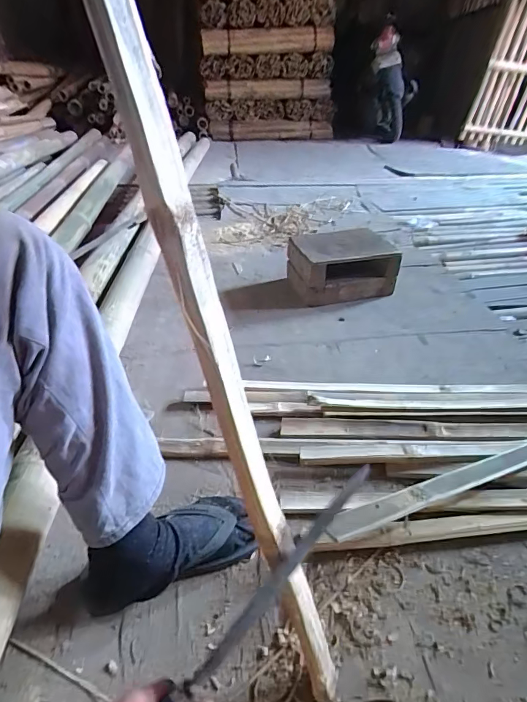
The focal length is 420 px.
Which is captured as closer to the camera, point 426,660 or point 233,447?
point 233,447

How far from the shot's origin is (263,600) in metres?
0.345

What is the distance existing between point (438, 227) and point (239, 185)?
1.117 m

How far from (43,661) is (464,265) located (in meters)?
1.521

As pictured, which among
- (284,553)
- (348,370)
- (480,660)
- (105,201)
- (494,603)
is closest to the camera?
(284,553)

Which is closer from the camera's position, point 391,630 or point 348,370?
point 391,630

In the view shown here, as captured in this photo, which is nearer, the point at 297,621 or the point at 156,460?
the point at 297,621

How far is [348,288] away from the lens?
1.162 m

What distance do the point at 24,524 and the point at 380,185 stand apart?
2378 millimetres

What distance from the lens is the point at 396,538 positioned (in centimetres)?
58.1

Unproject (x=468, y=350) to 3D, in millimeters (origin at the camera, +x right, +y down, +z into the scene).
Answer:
(500, -1, 1015)

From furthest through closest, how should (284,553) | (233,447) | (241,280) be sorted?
(241,280), (284,553), (233,447)

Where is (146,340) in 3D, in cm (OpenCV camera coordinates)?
(-28.8, -2.5, 102.1)

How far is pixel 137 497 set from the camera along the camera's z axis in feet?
1.594

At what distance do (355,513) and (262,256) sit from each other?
1.070 metres

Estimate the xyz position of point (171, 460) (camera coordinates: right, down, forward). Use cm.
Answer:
(-15.7, 18.8, 71.0)

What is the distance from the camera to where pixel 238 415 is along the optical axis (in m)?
0.311

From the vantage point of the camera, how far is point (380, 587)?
1.802ft

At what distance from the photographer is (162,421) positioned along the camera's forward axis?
31.55 inches

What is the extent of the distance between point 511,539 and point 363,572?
9.34 inches

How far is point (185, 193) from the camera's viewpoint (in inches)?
10.34

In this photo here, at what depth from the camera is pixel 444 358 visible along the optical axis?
0.988 meters

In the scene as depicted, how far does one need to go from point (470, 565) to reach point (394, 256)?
0.781 meters
